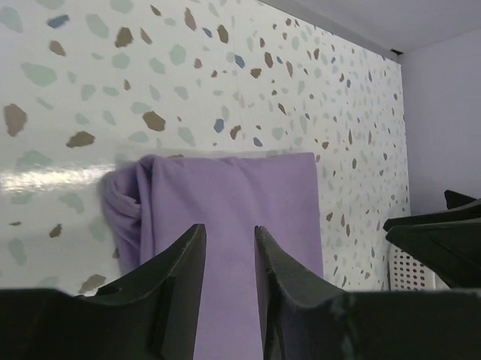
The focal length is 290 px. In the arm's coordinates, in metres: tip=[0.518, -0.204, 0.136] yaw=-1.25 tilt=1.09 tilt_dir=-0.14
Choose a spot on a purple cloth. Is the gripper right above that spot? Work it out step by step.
Purple cloth: pixel (155, 198)
Spot straight below the gripper: (149, 221)
Gap right in the image: about 0.003 m
Gap up in the image: about 0.018 m
Image right, in the arm's axes = (cos(yaw), sin(yaw)) = (cos(-1.25), sin(-1.25)) = (0.315, -0.949)
Image up, in the arm's axes = (-sin(yaw), cos(yaw)) = (0.949, 0.315)
Move = gap right * image right + gap up * image up = 0.003 * (0.315, -0.949) + 0.018 * (0.949, 0.315) = (0.018, 0.003) m
Goal = tip + move = (0.518, -0.204) + (0.018, 0.003) = (0.536, -0.201) m
Distance to move = sqrt(0.018^2 + 0.003^2) = 0.018 m
Lined up (within 0.02 m)? 0.018 < 0.02, so yes
